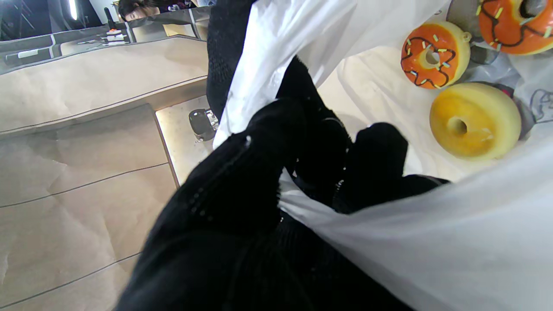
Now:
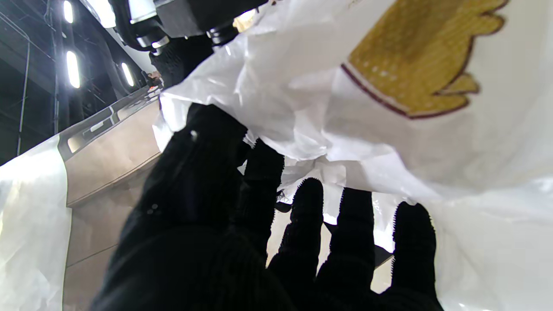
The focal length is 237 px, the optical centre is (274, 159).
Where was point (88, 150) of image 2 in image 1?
[9, 79]
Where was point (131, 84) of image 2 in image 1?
[74, 17]
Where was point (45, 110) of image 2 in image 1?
out of view
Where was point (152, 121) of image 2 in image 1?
[105, 69]
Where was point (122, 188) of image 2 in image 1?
[47, 137]
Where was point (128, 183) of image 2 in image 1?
[56, 132]
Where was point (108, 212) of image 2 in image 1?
[23, 159]
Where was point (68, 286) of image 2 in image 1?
out of view
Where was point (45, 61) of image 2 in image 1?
out of view
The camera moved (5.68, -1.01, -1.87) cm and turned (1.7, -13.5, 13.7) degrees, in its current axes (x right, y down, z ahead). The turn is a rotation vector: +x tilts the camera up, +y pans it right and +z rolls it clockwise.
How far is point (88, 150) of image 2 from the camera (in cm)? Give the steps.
Same point in image 1: (9, 79)
Lens distortion: too large to triangulate
Depth by eye ≈ 89.5 cm
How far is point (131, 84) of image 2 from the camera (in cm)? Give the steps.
Same point in image 1: (74, 17)
Lens distortion: small
Corrected for the turn = (74, 17) rotated by (-1.7, 13.5, -13.7) degrees = (135, 84)
Shift in x = 135 - 131 = 4 px, too small to triangulate
Depth by eye ≈ 397.5 cm
